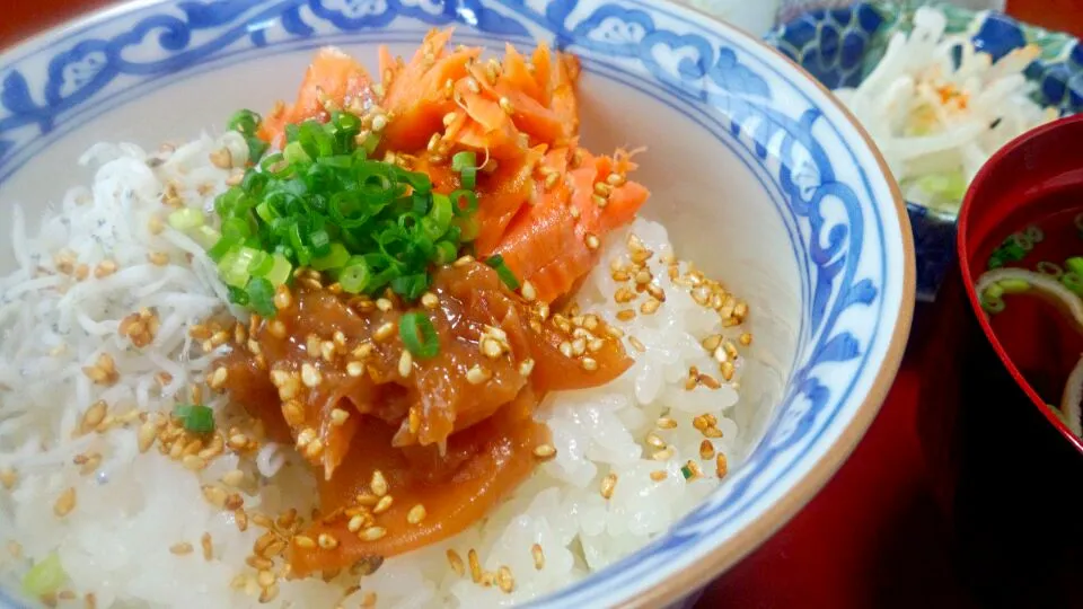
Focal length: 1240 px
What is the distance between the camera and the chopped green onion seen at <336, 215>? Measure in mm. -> 176 mm
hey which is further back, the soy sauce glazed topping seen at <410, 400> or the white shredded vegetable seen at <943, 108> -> The white shredded vegetable
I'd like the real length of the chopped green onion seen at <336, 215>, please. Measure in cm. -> 3.9 cm
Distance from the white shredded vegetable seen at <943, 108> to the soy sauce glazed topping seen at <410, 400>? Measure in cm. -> 16.3 cm
